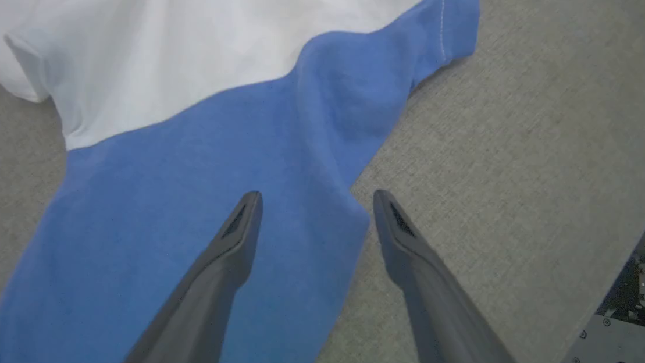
The point at (131, 302) to the point at (356, 164), how far (centimetres)? A rough figure will do.
12

Q: distance between the point at (243, 143) and the point at (323, 54) (centimetres)? A rough figure will do.
6

Report the point-to-point distance between the point at (347, 331) and the point at (118, 286). I need it in centimetres. A rough figure will do.
10

What's the distance from my viewpoint to the point at (118, 286) (centimetres)? A rough figure will do.
12

